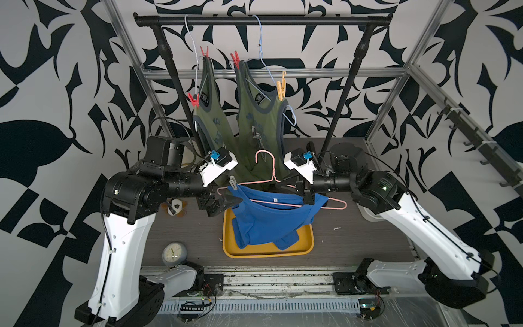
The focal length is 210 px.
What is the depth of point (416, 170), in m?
0.898
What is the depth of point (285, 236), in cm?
85.7
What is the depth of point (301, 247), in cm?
85.2
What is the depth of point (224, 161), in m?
0.432
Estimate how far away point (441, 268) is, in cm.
42.1
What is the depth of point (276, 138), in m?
0.716
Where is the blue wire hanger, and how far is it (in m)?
(289, 113), 1.158 m
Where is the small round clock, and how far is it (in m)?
(174, 254), 0.787 m
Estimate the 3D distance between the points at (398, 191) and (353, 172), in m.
0.096
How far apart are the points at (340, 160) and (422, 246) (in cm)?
23.9
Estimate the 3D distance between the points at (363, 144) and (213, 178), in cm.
105.7
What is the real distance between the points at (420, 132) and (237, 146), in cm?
79.6
